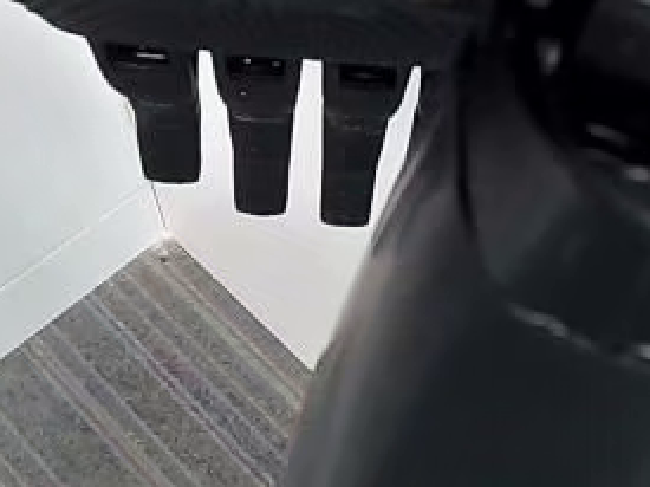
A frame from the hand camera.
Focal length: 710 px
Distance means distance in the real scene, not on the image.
Between pixel 284,27 and pixel 455,128, what's the distance? -> Approximately 23mm
Which one is closer up, pixel 263,98 or pixel 291,31? -> Pixel 291,31
I want to know how far pixel 102,239 is from the camera. -> Approximately 691mm
Quick one: depth of pixel 284,27? -> Approximately 73mm
